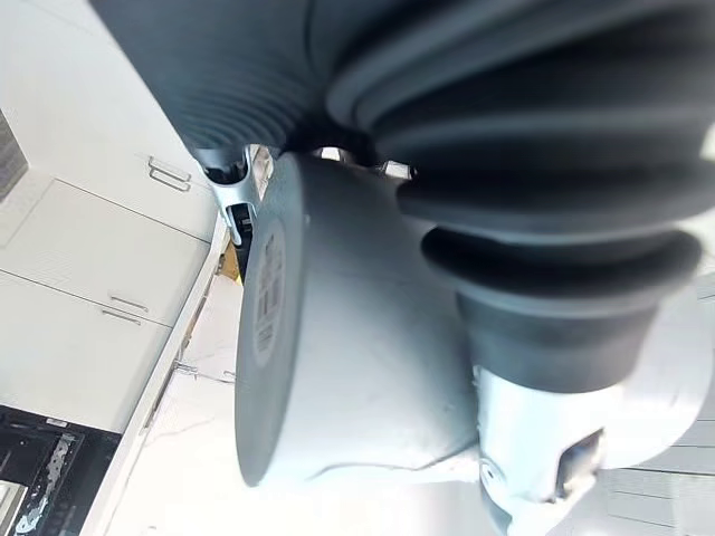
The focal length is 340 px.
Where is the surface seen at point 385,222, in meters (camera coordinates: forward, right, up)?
(0.080, 0.005, 0.013)

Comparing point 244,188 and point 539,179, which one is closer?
point 539,179

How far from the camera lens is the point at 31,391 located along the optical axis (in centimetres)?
108.3

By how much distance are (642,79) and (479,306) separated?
3.9cm

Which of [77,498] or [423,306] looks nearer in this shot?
[423,306]

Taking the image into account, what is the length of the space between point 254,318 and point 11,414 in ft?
4.989

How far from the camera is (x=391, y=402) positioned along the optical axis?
7.3 cm

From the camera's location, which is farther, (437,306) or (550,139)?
(437,306)

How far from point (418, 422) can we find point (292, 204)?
0.187 ft

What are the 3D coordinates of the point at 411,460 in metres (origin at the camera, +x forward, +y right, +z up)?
(0.074, 0.010, -0.041)

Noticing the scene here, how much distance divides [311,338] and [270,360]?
0.016m

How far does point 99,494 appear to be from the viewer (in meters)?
1.067

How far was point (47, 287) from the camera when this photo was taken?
1.169m

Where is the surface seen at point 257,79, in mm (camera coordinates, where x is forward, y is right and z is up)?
(67, -22, 39)

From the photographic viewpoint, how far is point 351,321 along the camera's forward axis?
0.070 metres

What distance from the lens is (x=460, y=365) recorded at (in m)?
0.078

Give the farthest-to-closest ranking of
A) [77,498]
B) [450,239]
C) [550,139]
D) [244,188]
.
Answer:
[77,498], [244,188], [450,239], [550,139]

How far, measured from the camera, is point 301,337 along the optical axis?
67 mm

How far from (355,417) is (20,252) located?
5.330 feet

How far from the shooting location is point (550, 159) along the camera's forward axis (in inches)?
1.81

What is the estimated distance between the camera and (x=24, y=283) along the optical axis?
3.755 ft

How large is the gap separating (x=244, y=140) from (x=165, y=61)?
2.7 cm

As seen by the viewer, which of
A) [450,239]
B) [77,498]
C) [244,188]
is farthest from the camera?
[77,498]
